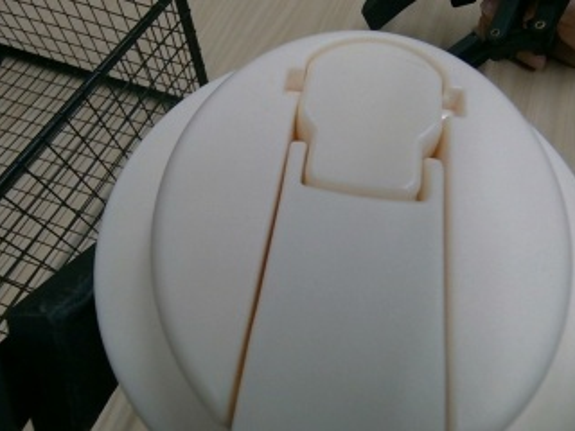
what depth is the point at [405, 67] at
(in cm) About 7.0 centimetres.
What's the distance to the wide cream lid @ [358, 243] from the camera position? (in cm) Looks like 5.5 centimetres.
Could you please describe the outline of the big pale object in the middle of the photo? Its outline is round.
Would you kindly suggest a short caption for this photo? Cream plastic lid beside a wire basket
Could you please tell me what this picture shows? It is a close-up view from above of a pale, cream-coloured plastic lid with a hinged flap, with a dark wire mesh basket to the left and a light wood-look surface behind it.
